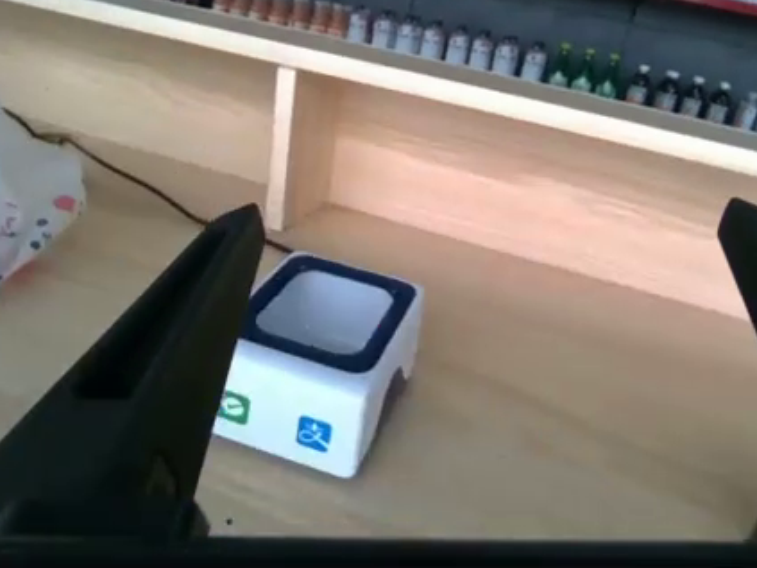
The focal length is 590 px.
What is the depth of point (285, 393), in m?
0.303
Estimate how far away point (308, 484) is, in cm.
30.9
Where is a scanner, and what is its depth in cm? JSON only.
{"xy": [323, 362], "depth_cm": 30.8}
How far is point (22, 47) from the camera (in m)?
0.706
